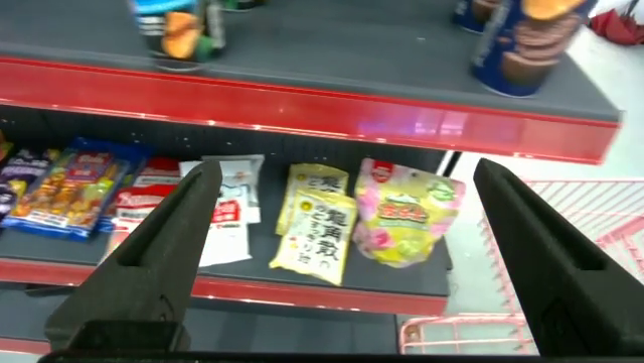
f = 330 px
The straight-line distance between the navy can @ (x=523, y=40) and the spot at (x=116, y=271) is 314 mm.
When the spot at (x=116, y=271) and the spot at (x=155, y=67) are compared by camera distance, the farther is the spot at (x=155, y=67).
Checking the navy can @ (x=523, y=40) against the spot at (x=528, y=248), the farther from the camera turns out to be the navy can @ (x=523, y=40).
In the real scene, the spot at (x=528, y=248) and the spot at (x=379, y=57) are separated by 273 mm, point to point.
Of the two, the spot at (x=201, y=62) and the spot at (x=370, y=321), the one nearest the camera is the spot at (x=201, y=62).
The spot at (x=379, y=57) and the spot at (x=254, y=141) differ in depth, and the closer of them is the spot at (x=379, y=57).
